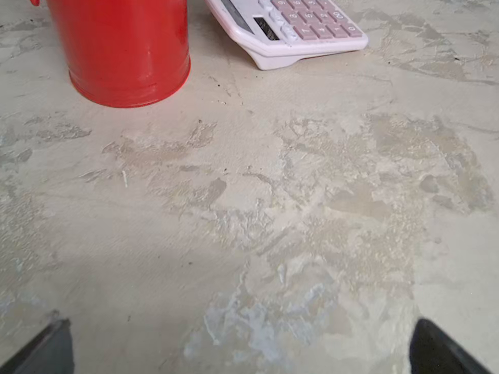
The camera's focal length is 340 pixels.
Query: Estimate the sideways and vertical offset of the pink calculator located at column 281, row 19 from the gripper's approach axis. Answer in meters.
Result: 0.032 to the right; 0.043 up
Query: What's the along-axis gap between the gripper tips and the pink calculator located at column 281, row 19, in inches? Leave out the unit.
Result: 9.3
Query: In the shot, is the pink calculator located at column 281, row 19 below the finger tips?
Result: no
